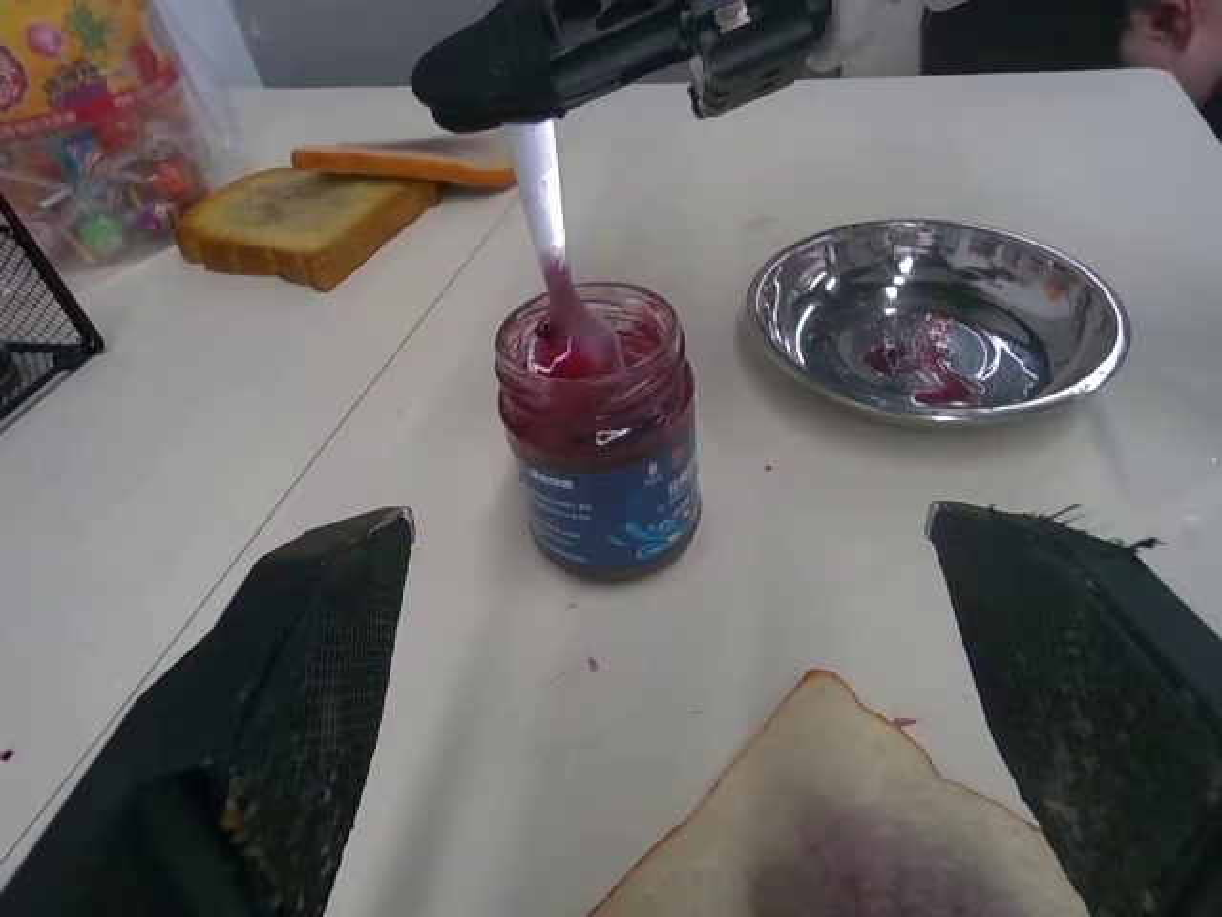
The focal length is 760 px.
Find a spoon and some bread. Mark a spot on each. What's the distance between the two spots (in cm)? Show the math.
Spoon: at (575, 344), depth ≈ 20.7 cm
Bread: at (308, 228), depth ≈ 41.6 cm
Offset in the image plane ≈ 18.5 cm
Depth offset = 41.6 - 20.7 = 20.9 cm
Total distance = √(offset in the image plane² + depth offset²) = √(18.5² + 20.9²) = 27.9 cm
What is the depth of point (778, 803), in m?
0.176
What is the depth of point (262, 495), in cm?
28.7
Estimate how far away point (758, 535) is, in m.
0.249
